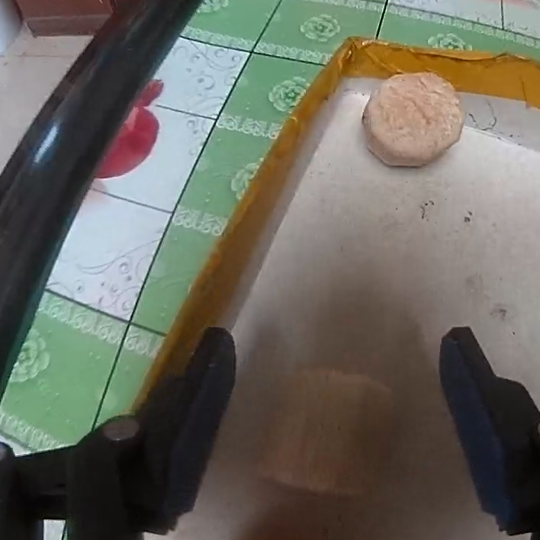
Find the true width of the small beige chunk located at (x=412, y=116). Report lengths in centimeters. 3.7 cm
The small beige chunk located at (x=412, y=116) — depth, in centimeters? 16.5 cm
